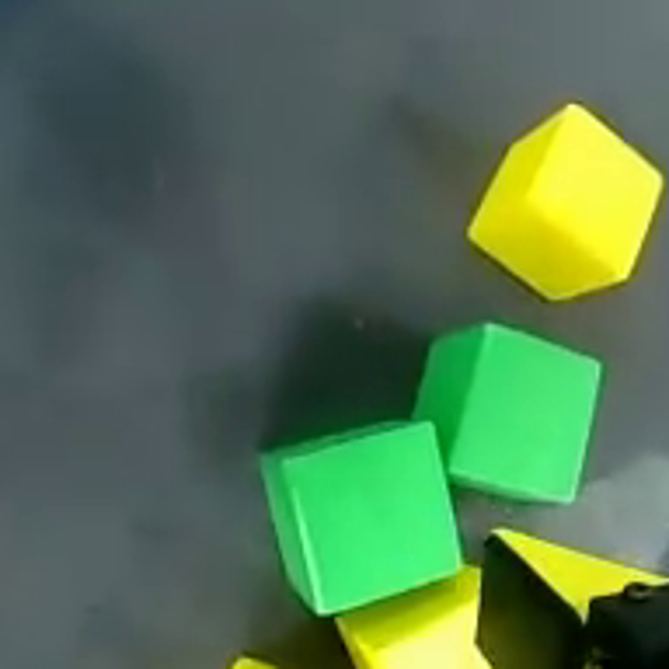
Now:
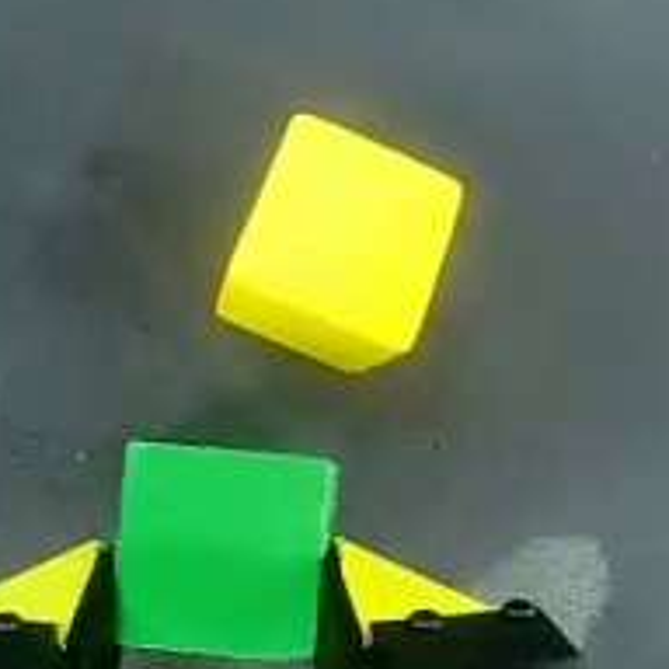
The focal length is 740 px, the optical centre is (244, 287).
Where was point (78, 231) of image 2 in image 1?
[363, 153]
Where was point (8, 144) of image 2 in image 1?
[309, 71]
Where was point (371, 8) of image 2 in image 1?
[580, 38]
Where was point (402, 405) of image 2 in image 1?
[578, 337]
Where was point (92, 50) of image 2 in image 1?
[379, 15]
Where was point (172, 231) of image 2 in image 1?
[434, 170]
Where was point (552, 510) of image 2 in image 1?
[664, 439]
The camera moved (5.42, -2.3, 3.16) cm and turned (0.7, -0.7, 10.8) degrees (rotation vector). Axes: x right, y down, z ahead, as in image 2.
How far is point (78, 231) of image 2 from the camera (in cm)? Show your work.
In image 1: (363, 153)
Lens distortion: small
Corrected for the turn = (363, 153) rotated by (-0.7, 0.7, -10.8) degrees = (346, 141)
Disparity in x = 346 − 78 = 268 px
Pixels from centre = 346 − 244 = 102 px
Depth = (focal length × move right − pixels from centre × move ahead) / disparity = (740 × 5.42 − 102 × 3.16) / 268 = (4010.8 − 322.32) / 268 = 3688.48 / 268 = 13.8 cm
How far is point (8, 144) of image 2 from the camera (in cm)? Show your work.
In image 1: (309, 71)
Lens distortion: too large to triangulate
Estimated depth ≈ 13.8 cm
